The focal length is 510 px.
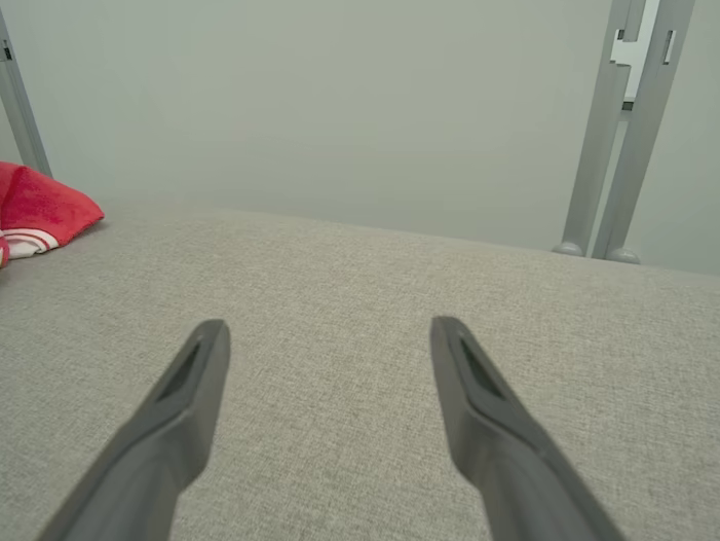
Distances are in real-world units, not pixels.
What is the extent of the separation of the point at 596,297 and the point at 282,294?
0.666 feet

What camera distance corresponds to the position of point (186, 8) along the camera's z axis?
0.74 metres

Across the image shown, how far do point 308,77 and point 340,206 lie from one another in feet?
0.64

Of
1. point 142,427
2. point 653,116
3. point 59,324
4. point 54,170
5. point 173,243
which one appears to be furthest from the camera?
point 54,170

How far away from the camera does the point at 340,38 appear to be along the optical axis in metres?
0.69

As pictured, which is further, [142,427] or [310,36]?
[310,36]

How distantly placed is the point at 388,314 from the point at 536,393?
0.10m

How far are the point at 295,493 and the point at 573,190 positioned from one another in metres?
0.60

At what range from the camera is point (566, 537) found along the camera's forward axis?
64 mm

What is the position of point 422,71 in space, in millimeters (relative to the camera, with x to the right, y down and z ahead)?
(80, -256, 676)

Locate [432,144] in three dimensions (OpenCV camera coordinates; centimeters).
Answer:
(10.0, -17.1, 71.5)

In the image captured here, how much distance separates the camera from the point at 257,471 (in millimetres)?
211

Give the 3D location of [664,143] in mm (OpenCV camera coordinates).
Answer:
(355, -148, 629)

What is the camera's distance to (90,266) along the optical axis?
1.236 ft

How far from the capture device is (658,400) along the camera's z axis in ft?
0.82

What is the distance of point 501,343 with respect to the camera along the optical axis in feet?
0.95

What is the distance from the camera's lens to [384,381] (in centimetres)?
25.9

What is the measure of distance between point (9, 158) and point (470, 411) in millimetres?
1108

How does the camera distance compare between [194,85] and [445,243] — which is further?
[194,85]

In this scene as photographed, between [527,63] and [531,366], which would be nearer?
[531,366]

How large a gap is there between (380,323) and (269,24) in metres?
0.57

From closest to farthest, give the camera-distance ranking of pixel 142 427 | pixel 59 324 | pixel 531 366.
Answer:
pixel 142 427 < pixel 531 366 < pixel 59 324

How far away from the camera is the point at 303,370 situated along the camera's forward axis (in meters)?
0.27
